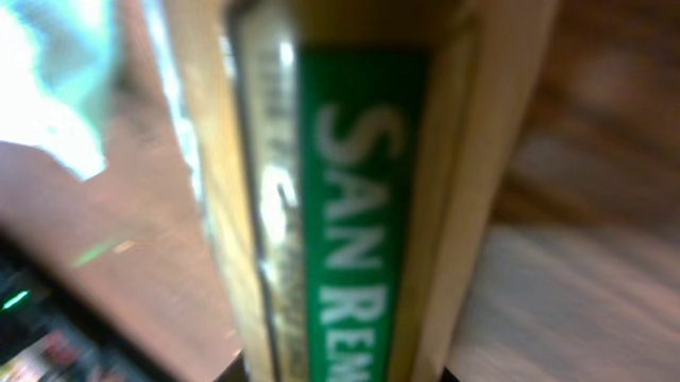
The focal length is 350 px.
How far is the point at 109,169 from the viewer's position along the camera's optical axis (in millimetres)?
192

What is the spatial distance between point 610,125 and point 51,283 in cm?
47.4

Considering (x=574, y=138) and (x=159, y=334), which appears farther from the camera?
(x=159, y=334)

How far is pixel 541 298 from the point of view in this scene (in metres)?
0.099

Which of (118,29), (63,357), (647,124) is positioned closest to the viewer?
(647,124)

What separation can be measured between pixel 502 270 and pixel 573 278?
0.057ft

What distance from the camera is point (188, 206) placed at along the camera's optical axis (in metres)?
0.167

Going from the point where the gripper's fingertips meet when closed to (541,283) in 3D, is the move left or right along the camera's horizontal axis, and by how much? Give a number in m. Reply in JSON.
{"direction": "right", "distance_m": 0.058}

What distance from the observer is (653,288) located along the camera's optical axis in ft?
0.270

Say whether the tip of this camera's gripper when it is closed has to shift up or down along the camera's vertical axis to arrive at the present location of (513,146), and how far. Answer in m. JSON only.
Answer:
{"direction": "up", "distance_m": 0.045}

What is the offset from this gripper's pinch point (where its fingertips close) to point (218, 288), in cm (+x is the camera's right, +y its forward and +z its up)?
(-6.8, 10.4, -2.2)

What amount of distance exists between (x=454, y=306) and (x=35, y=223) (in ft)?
1.269

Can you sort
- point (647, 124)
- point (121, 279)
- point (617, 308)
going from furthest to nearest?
point (121, 279) > point (617, 308) > point (647, 124)

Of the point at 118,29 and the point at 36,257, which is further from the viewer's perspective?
the point at 36,257

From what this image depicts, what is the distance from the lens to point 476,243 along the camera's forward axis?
0.100 m

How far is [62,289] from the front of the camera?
363 mm

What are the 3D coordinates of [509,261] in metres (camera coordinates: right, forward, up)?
(0.049, 0.098, -0.021)

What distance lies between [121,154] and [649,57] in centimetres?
20.3

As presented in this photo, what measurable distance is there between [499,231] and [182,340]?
0.274 metres

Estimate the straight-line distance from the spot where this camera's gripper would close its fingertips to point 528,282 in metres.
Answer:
0.056

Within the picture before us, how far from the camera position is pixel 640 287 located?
8.4cm

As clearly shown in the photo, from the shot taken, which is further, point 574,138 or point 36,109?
point 36,109

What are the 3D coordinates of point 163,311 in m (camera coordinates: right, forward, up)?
(-0.135, 0.267, -0.095)

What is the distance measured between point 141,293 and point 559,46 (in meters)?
0.306

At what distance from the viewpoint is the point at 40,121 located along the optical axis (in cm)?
12.4

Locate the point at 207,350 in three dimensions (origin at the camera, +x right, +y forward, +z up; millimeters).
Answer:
(-98, 259, -122)

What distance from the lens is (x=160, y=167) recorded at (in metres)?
0.161
